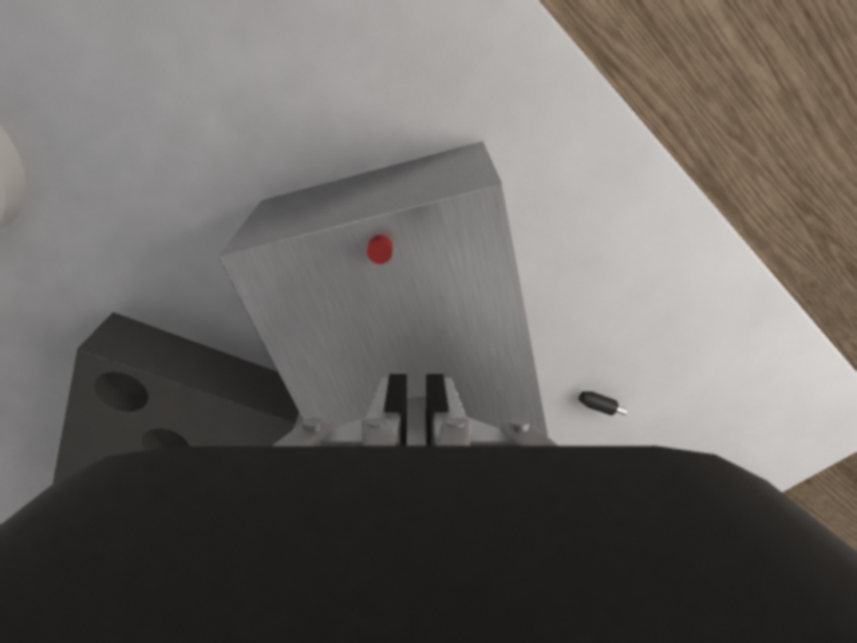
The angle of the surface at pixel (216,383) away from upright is 0°.
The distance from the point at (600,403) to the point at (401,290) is 197 mm.
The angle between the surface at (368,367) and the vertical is 90°.
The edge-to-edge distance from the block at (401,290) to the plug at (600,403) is 38 mm.
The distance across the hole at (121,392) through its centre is 31 mm.
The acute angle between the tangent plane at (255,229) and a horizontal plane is 90°.
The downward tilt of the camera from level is 58°.
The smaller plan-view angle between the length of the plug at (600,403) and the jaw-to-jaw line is 23°.
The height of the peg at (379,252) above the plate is 7 mm.
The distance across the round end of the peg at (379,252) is 11 mm.
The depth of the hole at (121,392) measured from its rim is 14 mm.
